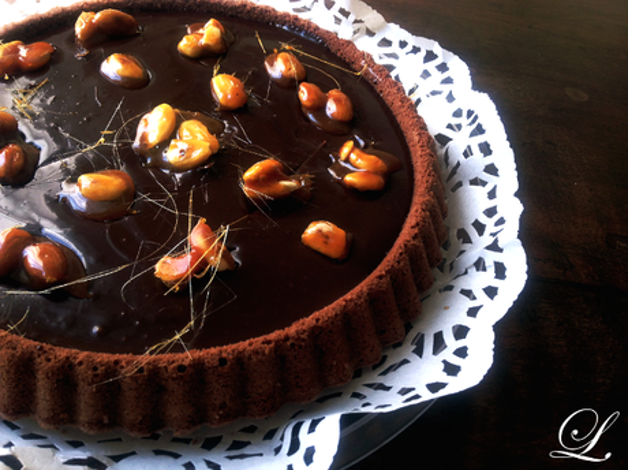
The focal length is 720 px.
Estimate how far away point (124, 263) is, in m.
0.281
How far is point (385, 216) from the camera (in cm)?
31.5
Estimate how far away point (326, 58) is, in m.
0.374
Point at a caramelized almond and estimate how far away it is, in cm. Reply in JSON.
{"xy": [326, 239], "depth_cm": 29.3}
